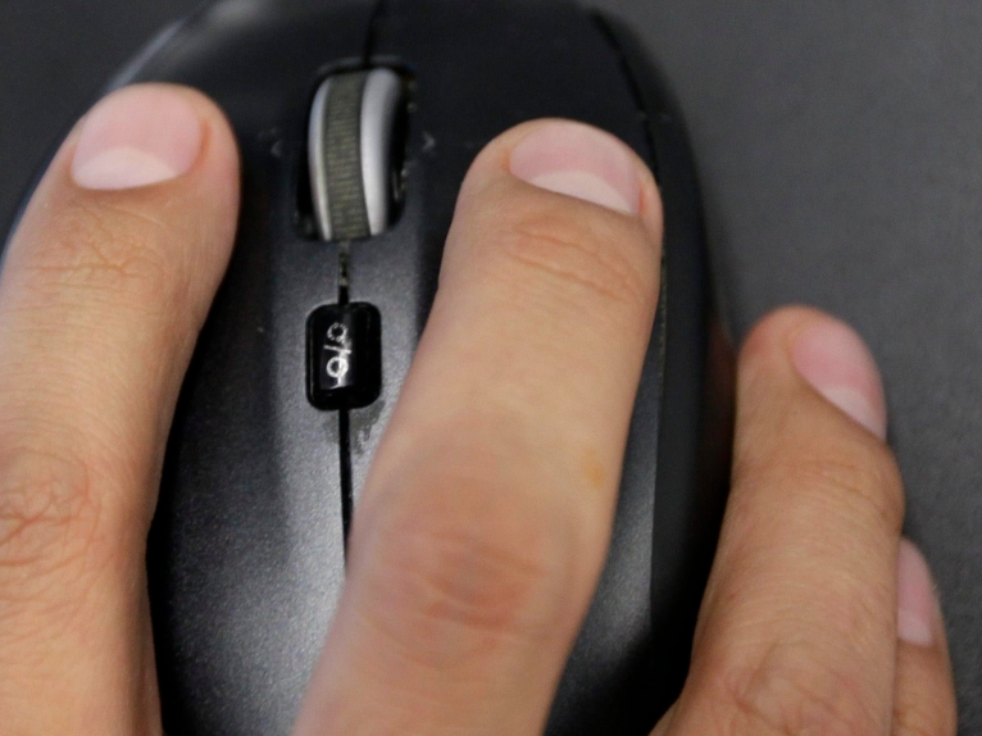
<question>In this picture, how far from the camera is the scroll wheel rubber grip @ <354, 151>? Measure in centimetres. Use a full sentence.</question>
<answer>In camera coordinates, the scroll wheel rubber grip @ <354, 151> has a depth of 24.3 cm.</answer>
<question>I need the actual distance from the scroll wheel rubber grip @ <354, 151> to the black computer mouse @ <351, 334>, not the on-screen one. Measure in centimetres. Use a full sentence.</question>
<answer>The real-world distance between the scroll wheel rubber grip @ <354, 151> and the black computer mouse @ <351, 334> is approximately 2.5 cm.</answer>
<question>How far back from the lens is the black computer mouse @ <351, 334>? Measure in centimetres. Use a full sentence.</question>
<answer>Measured from the camera, the black computer mouse @ <351, 334> is 23.2 cm away.</answer>
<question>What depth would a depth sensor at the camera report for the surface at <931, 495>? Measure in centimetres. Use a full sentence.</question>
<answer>From the viewpoint of this photo, the surface at <931, 495> is 26.1 cm away.</answer>
